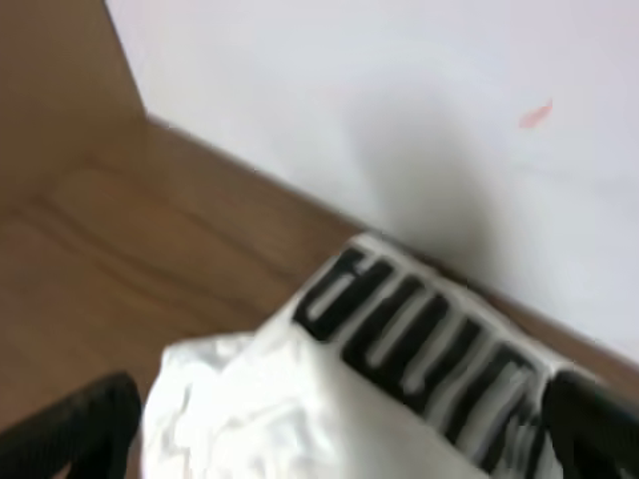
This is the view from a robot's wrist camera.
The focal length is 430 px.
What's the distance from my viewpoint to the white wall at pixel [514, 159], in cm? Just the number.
27.0

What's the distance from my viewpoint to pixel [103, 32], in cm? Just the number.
42.7

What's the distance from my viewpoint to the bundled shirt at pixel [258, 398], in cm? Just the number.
29.7

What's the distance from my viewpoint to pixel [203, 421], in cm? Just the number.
29.5

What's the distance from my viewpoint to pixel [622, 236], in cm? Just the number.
26.2

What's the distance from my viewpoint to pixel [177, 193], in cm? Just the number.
43.1

